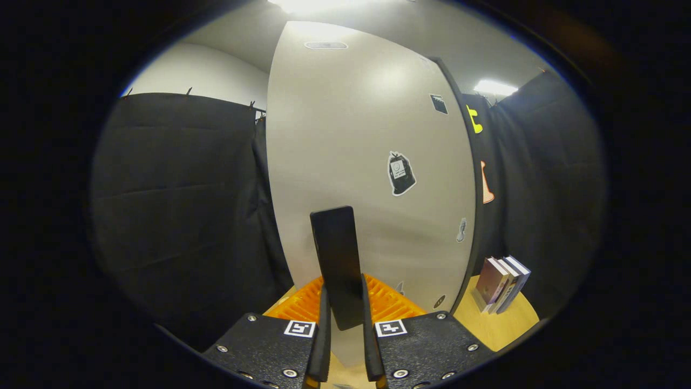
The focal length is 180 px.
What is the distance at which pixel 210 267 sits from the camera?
61.7 cm

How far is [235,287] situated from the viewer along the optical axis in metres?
0.70

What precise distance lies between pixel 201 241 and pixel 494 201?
1489mm

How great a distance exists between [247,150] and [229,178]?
0.25 metres

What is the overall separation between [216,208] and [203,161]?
289mm

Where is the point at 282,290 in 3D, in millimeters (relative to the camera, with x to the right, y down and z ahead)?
(-430, 641, 924)

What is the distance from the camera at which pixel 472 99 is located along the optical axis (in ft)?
2.24

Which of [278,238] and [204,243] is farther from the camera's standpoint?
[278,238]

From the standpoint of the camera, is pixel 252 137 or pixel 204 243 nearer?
pixel 204 243

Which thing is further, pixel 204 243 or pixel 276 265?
pixel 276 265

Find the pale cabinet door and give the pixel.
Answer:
[351, 134]

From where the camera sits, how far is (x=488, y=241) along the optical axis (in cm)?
71.1

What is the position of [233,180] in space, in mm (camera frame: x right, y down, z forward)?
(-644, -135, 819)

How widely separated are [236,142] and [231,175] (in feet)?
0.80

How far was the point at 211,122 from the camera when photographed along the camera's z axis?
0.66m

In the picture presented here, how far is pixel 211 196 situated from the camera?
687mm

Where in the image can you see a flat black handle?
[337, 264]

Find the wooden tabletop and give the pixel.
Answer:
[502,327]

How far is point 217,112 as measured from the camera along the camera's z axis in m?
0.68

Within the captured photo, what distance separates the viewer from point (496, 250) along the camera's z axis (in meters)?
0.70
